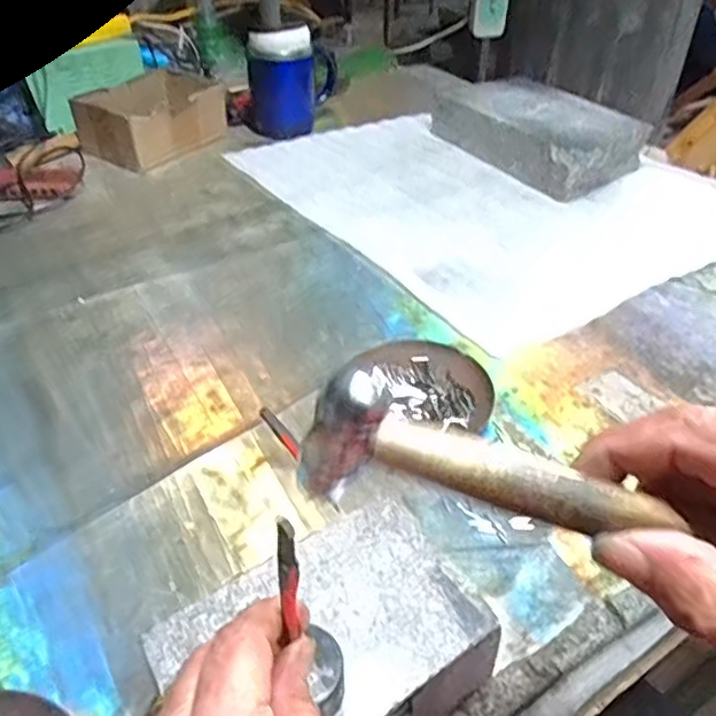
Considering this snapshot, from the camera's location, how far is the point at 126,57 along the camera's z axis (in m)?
0.912

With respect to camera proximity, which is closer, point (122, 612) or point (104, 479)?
point (122, 612)

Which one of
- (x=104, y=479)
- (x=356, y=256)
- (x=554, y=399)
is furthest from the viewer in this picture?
(x=356, y=256)

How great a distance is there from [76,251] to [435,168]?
42.7 cm

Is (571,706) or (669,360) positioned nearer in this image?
(571,706)

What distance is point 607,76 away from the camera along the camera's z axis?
1.674 m

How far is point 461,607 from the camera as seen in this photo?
1.062 ft

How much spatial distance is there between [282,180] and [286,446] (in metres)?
0.441

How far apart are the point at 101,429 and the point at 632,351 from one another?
0.428m

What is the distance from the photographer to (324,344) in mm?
577

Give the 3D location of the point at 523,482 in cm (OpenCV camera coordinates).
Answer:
(4.4, 3.3, 17.9)

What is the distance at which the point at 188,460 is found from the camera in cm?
47.2

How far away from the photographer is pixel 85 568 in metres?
0.408

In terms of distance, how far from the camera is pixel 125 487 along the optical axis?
454 mm

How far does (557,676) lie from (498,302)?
35.2 cm

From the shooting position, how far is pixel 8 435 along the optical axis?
1.614 ft

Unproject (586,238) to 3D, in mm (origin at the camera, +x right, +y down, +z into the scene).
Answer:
(253, -133, 751)

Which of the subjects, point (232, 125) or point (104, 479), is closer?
point (104, 479)

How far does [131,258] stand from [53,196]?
16.9 centimetres

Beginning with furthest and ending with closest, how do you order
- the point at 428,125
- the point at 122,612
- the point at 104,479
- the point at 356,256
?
the point at 428,125
the point at 356,256
the point at 104,479
the point at 122,612

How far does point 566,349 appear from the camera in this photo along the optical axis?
0.573 m

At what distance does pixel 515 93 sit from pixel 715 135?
671mm

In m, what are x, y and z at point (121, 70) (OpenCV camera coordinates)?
(-0.318, -0.385, 0.909)
